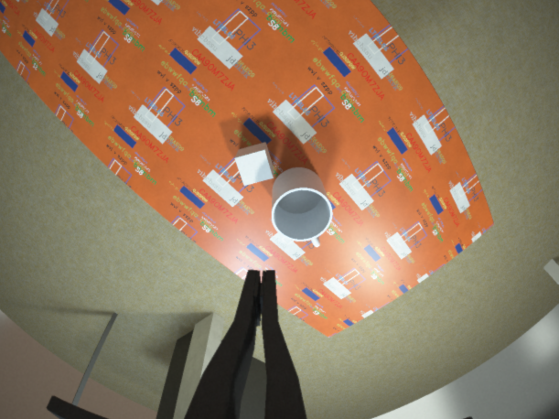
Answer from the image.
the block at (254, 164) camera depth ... 15.1 in
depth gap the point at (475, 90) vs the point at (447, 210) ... 26.2 in
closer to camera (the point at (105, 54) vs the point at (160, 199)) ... the point at (105, 54)
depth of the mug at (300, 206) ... 18.2 in
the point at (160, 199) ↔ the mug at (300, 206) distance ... 9.9 in
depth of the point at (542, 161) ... 51.9 in
